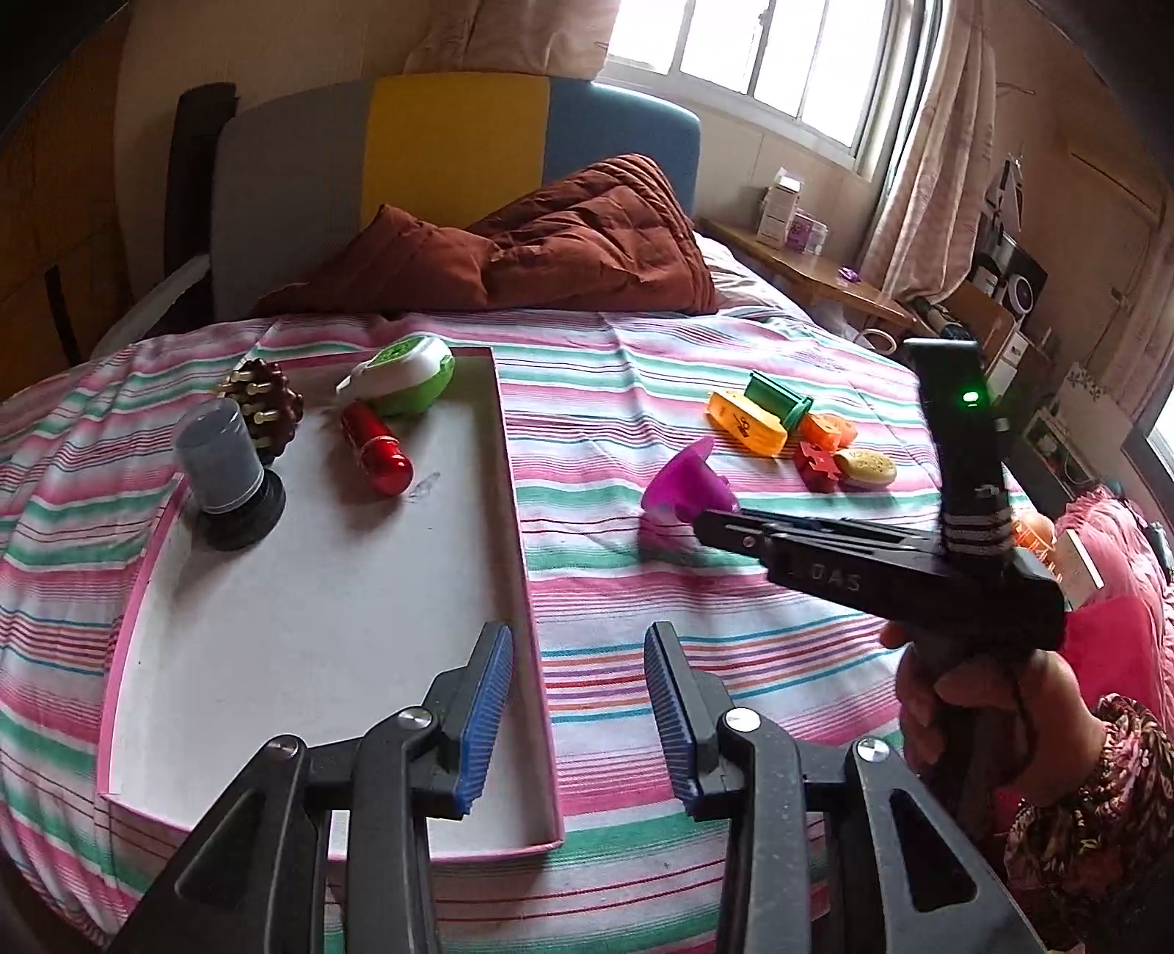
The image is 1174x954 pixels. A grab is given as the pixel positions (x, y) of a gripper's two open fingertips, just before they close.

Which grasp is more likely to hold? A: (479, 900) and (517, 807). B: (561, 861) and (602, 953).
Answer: A

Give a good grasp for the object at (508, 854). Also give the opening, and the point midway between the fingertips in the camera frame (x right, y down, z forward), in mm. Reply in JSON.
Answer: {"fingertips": [[493, 822], [514, 887]], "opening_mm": 26, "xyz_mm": [-25, 117, 121]}

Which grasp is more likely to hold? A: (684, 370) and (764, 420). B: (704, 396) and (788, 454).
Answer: B

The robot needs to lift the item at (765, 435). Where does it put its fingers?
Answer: [[707, 395], [787, 454]]

